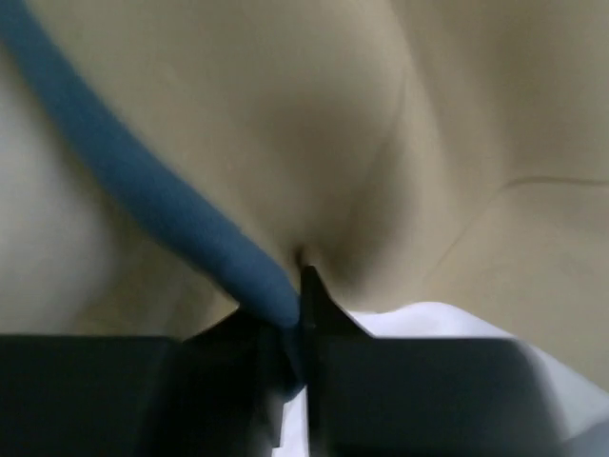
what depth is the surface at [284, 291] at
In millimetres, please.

About 110 millimetres

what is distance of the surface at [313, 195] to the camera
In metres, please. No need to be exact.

About 0.15 metres

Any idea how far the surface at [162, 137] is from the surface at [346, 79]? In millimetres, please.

About 67 millimetres

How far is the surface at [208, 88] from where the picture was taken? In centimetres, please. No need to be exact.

About 12 centimetres

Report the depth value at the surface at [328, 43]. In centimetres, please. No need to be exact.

About 13 centimetres

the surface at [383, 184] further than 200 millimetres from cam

Nope

